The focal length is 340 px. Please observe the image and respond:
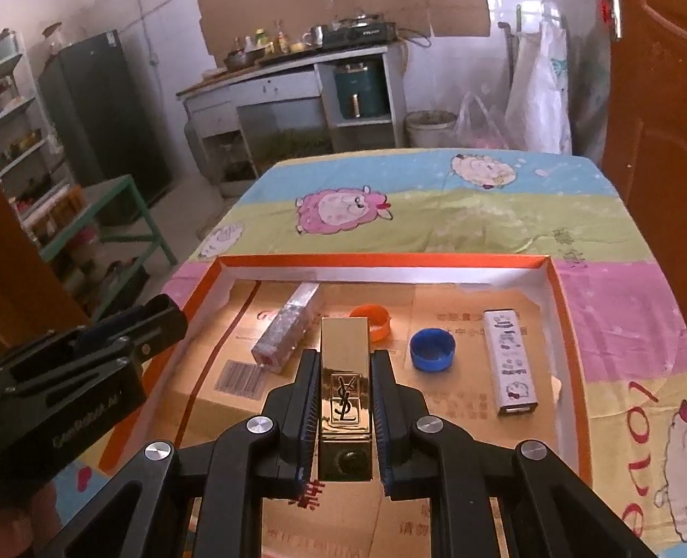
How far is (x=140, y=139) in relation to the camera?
217.9 centimetres

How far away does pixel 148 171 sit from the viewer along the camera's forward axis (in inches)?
91.62

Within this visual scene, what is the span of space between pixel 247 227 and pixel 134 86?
2652mm

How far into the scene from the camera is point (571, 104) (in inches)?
41.42

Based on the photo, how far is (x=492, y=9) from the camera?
1245mm

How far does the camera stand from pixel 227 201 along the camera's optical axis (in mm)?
2003

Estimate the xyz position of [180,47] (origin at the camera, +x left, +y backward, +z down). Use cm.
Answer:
(120.2, -182.6, -168.1)

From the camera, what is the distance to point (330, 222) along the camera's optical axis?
382 mm

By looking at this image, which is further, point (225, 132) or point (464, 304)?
point (225, 132)

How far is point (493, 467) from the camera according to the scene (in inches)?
2.60

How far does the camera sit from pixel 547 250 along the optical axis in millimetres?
279

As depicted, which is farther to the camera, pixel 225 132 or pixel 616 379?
pixel 225 132

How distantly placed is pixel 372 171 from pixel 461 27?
5.349 ft

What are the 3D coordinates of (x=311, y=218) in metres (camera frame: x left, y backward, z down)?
(0.039, -0.397, -0.072)

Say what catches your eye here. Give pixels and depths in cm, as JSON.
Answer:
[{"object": "white patterned box", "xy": [509, 368], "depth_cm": 18.8}, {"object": "gold lipstick case", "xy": [345, 390], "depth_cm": 10.9}, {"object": "silvery tube", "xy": [287, 327], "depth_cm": 24.0}, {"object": "dark fridge", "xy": [98, 117], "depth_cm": 172.9}, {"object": "kitchen counter", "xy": [289, 73], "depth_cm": 136.8}]

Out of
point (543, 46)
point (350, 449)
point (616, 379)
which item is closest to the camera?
point (350, 449)

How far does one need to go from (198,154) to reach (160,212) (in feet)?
1.729

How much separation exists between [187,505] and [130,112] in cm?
288.8
